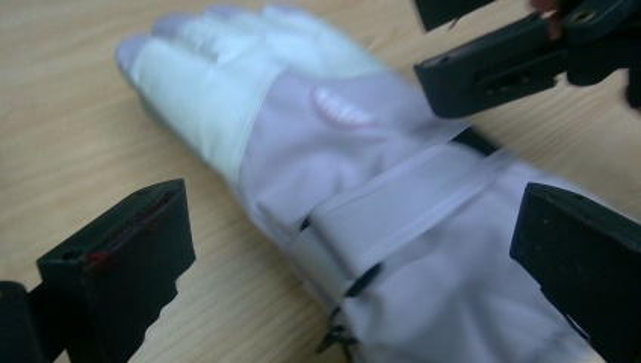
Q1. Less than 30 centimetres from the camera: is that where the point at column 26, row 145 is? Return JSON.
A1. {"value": true}

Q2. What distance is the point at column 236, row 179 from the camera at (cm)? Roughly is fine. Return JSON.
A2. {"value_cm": 14}

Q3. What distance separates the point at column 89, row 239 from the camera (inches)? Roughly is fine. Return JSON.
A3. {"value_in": 2}

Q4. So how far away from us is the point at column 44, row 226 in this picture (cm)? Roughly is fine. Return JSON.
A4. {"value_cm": 17}

